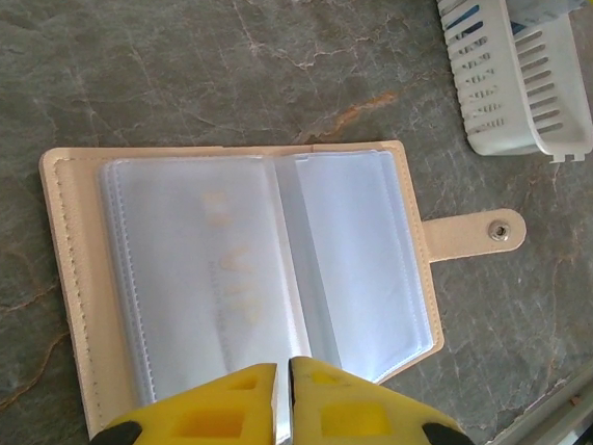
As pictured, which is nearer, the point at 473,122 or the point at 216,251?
the point at 216,251

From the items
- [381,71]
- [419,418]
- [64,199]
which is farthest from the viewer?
[381,71]

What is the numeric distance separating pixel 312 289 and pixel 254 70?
9.0 centimetres

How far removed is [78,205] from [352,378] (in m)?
0.082

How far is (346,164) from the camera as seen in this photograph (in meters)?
0.174

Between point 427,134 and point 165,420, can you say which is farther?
point 427,134

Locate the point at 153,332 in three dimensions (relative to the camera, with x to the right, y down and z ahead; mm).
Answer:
(-40, 31, 112)

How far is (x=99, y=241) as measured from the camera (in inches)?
4.25

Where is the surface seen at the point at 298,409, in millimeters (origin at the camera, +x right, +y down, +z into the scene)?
(0, 31, 67)

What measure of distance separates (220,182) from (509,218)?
0.151 m

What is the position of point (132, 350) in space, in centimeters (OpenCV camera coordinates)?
(-4.5, 3.5, 10.9)

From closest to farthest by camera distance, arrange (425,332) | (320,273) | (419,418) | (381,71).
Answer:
(419,418)
(320,273)
(425,332)
(381,71)

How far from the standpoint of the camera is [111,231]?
110 mm

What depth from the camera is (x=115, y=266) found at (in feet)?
0.358

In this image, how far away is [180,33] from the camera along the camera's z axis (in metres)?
0.146

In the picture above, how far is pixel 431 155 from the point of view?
234 mm

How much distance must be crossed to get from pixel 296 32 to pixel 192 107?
0.227 ft

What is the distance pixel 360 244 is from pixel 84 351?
4.31 inches

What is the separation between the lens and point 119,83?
0.128 meters

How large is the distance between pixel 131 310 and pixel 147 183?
0.121 feet

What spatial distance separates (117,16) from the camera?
13.2 centimetres

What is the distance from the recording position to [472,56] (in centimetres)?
25.0

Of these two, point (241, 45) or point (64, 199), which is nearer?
point (64, 199)
